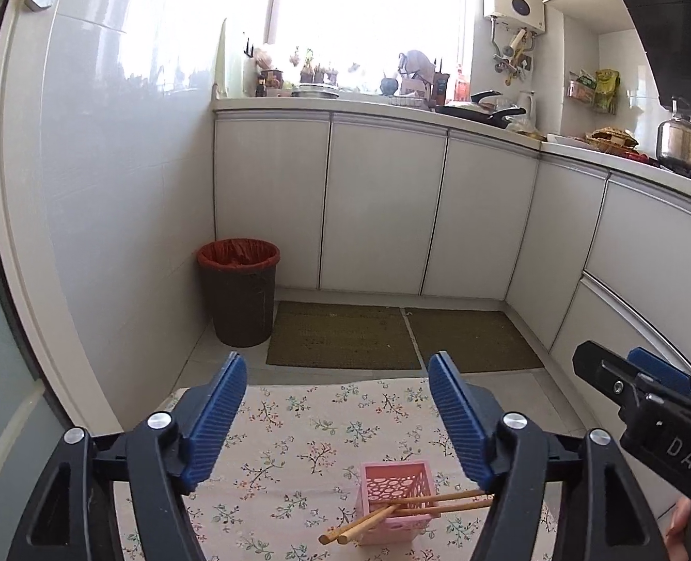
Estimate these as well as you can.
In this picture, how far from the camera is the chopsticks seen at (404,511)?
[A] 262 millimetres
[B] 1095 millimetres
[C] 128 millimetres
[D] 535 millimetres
A
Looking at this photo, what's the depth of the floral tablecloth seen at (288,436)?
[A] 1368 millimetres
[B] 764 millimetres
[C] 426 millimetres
C
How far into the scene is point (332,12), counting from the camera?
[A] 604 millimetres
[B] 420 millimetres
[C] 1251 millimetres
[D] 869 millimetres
C
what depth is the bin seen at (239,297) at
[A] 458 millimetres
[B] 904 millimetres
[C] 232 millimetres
B
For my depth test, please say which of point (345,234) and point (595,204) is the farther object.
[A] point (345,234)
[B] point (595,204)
A
